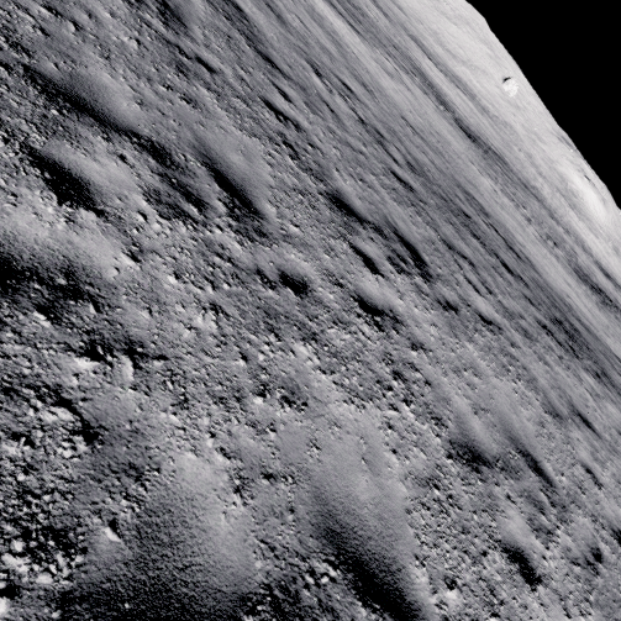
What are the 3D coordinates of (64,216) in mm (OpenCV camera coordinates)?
(-1833, -701, 2872)

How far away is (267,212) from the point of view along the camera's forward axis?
487 cm

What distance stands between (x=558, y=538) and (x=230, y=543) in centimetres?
492

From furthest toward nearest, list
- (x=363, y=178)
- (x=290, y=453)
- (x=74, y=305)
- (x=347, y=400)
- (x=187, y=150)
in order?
(x=363, y=178) > (x=187, y=150) > (x=347, y=400) > (x=290, y=453) > (x=74, y=305)

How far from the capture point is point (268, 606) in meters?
2.41

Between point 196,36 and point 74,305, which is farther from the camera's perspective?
point 196,36

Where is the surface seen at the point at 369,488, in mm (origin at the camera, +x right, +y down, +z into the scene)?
(514, 1554, 3517)

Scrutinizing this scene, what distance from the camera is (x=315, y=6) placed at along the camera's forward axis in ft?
52.6

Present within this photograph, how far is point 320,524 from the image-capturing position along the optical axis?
298 cm

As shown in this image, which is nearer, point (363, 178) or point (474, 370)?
point (474, 370)

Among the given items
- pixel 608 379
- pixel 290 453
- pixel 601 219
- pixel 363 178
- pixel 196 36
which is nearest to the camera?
pixel 290 453

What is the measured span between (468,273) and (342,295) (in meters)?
5.48

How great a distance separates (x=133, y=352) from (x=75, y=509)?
992 millimetres

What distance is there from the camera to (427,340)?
594 cm

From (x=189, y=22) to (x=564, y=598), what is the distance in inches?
381

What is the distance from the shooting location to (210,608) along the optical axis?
2.19 metres

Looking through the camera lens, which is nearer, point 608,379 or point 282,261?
point 282,261

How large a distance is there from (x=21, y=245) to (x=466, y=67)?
80.0 meters

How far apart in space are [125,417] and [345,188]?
576 cm

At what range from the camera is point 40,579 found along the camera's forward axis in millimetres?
1780

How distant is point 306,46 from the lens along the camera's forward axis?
36.7ft

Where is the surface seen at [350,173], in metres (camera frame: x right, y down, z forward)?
(0.77, -2.69, 7.70)

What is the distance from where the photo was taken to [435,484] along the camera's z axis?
417cm
